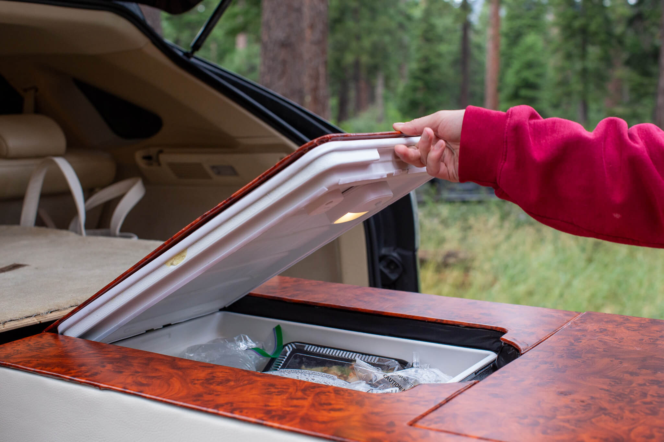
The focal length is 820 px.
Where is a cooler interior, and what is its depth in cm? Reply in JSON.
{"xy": [307, 334], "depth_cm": 112.6}
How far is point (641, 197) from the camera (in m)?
0.820
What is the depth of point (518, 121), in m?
0.850
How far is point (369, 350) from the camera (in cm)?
108.5
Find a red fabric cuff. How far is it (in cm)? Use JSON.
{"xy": [481, 145], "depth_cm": 86.2}
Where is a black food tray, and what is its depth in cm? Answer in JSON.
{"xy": [326, 359], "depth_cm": 108.3}
